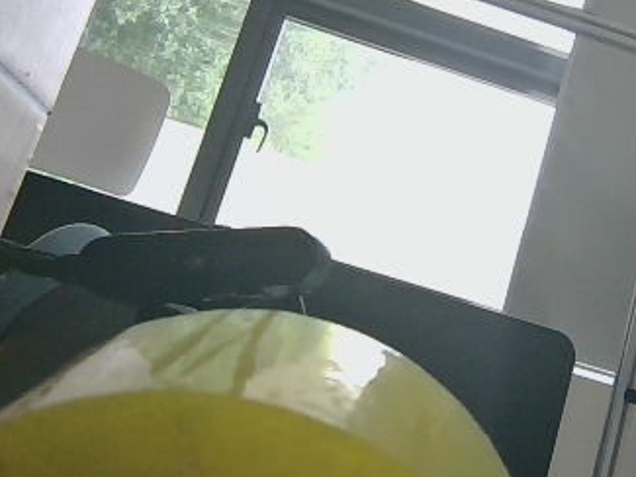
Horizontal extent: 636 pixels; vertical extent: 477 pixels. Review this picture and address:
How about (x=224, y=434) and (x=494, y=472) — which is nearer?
(x=224, y=434)

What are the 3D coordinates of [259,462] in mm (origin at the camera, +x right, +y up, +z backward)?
(-6, -25, -108)

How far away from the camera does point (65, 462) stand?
109mm

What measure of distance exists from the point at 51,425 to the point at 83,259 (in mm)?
259

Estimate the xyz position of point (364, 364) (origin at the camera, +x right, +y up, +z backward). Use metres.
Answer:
(0.007, -0.018, -0.133)

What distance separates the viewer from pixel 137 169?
247.9 centimetres

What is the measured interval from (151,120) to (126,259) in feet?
7.202

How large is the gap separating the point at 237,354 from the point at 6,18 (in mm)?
1056

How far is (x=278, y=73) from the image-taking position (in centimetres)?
267.4

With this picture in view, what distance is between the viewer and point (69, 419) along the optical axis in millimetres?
111

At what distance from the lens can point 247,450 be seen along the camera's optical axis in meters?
0.108

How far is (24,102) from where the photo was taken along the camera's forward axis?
124.3cm

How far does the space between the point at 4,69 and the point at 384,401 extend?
3.630 ft

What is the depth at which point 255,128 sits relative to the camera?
2.651 m

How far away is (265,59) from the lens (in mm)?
2665

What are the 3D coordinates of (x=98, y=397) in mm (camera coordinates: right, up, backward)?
(-25, -18, -111)

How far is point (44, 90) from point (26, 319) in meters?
0.921

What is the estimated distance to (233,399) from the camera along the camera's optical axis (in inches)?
4.32

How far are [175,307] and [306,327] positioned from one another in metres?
0.208
